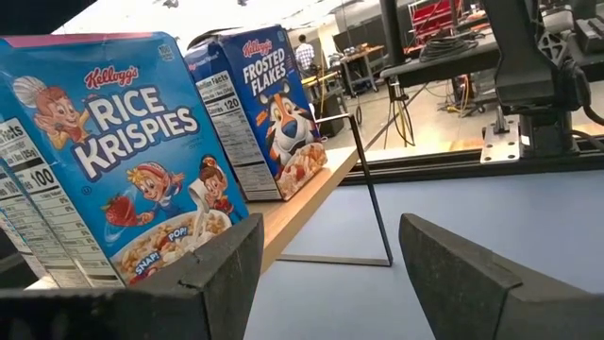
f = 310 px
Pushing it toward the image centre, which direction does the pink strip go: right or left?
Answer:
right
On a centred gripper, which side is a bumper pad against the blue cereal box at pixel (111,152) least needed, left or right?
Answer:
right
